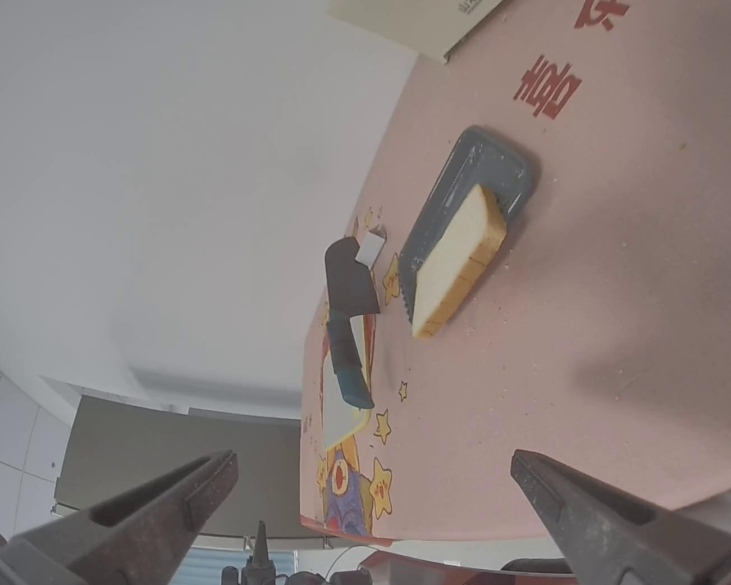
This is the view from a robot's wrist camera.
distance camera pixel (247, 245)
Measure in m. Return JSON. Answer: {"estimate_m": 0.699}
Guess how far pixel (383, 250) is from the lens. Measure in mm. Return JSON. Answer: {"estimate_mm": 395}
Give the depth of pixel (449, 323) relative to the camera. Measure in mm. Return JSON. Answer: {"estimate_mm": 218}
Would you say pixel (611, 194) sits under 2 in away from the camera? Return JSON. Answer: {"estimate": false}
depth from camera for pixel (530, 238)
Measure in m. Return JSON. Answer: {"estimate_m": 0.155}
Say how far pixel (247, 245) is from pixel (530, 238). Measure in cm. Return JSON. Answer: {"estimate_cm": 67.4}
